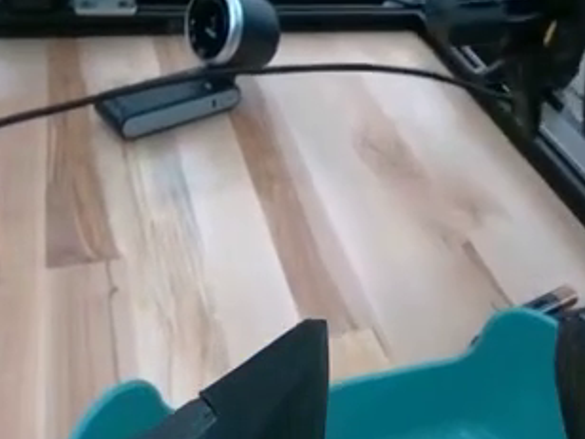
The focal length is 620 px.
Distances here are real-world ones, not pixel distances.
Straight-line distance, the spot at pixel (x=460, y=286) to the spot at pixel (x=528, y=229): 86 mm.
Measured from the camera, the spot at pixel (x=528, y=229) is 422 mm away.
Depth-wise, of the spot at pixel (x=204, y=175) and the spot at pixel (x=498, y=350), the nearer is the spot at pixel (x=498, y=350).
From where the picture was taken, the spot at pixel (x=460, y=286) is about 376 mm away.
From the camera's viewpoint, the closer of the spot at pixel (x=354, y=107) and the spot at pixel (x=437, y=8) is the spot at pixel (x=437, y=8).
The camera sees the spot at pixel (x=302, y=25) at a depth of 636 mm.
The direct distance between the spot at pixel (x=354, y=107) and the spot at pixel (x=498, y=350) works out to 310 mm.
